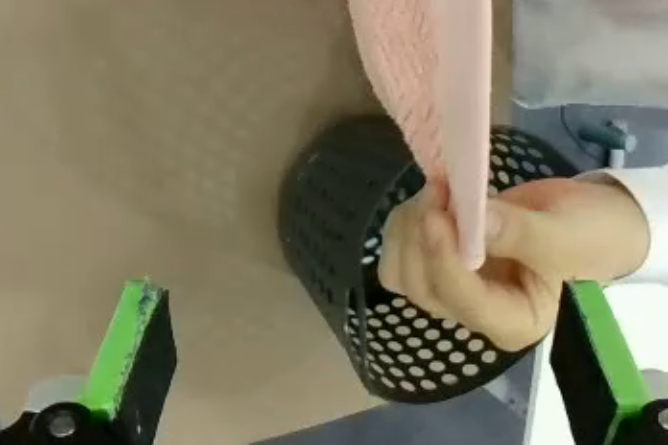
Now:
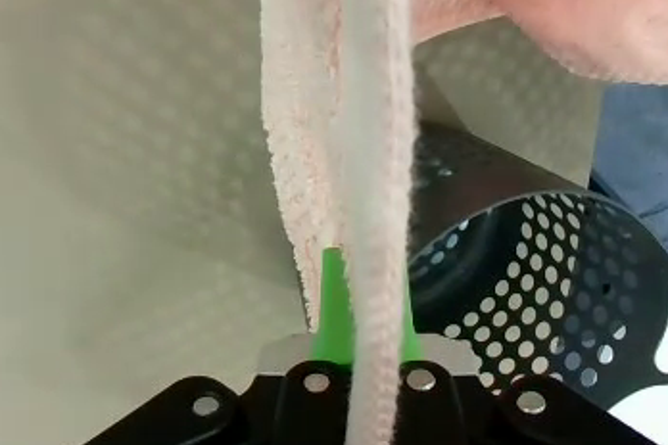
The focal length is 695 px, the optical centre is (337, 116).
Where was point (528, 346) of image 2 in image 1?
hidden
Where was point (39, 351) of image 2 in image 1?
[59, 342]
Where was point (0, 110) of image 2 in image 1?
[34, 116]
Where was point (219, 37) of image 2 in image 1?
[212, 52]
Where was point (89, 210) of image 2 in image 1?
[107, 203]
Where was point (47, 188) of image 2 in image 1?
[71, 185]
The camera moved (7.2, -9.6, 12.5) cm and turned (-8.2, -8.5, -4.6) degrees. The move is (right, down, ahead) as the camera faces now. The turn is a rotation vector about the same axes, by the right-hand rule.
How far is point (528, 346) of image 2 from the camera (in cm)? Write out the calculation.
In image 1: hidden, so can't triangulate
Estimated depth ≈ 54.6 cm
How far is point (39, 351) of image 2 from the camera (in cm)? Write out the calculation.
In image 1: (59, 342)
Lens distortion: too large to triangulate
Estimated depth ≈ 54.2 cm
